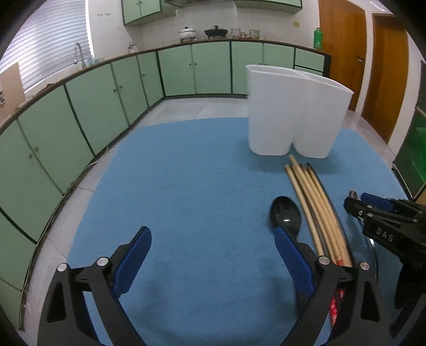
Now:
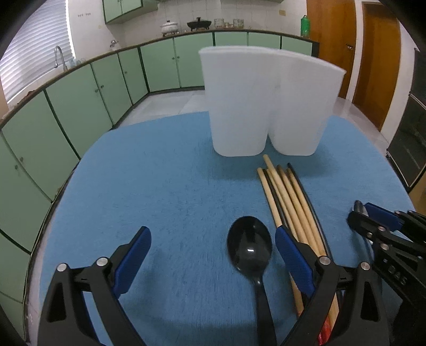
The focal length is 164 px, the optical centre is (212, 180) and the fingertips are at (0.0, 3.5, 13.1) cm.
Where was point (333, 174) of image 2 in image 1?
[343, 173]
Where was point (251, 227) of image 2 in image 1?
[287, 201]
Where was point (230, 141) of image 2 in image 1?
[265, 142]
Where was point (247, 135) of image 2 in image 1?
[278, 138]
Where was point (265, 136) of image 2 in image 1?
[290, 140]
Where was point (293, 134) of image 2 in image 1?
[312, 140]
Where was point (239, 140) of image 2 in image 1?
[272, 141]
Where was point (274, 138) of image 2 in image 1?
[296, 143]
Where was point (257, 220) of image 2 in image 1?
[291, 199]
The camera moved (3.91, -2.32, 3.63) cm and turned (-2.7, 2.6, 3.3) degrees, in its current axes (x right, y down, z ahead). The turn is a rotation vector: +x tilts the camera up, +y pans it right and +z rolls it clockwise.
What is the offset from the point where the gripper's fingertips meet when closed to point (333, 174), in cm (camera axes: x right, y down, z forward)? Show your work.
In image 1: (343, 173)
Lens distortion: too large to triangulate
Estimated depth ≈ 16.7 cm
Right of the camera ≈ 15.4 cm
Down from the camera ≈ -0.9 cm
From the fingertips = (right, down, depth) − fingertips = (15.4, -0.9, 16.7) − (0.0, 3.5, 13.1) = (15.4, -4.4, 3.6) cm
Between the fingers? no
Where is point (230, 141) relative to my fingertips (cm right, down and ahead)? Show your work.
In image 1: (265, 142)
Lens distortion: too large to triangulate
Estimated depth ≈ 17.6 cm
Right of the camera = (x − centre x) × depth / focal length = (230 − 212) × 17.6 / 164 = 1.9 cm
Down from the camera = (y − centre y) × depth / focal length = (141 − 180) × 17.6 / 164 = -4.2 cm
From the fingertips = (right, down, depth) − fingertips = (1.9, -4.2, 17.6) − (0.0, 3.5, 13.1) = (1.9, -7.7, 4.5) cm
Between the fingers? no
